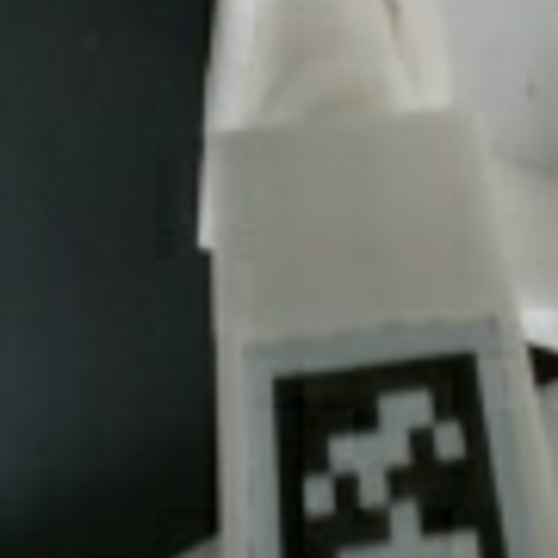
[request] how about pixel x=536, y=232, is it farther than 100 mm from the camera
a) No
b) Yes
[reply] b)
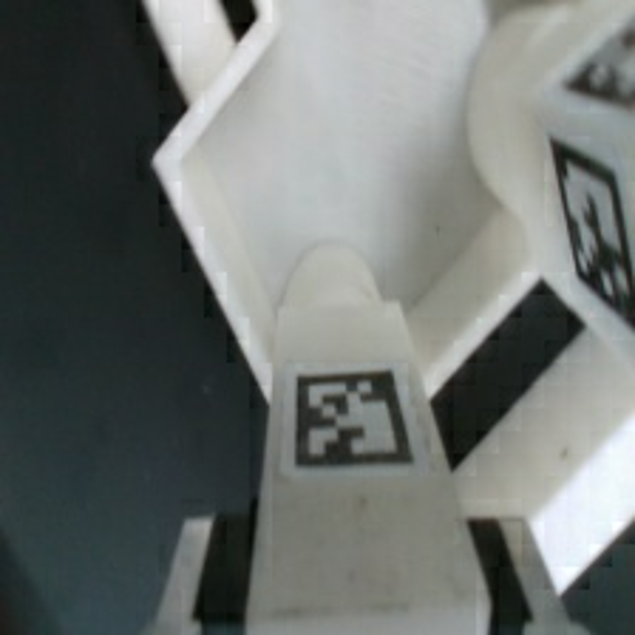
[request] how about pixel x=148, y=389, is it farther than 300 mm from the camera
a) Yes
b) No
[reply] b)
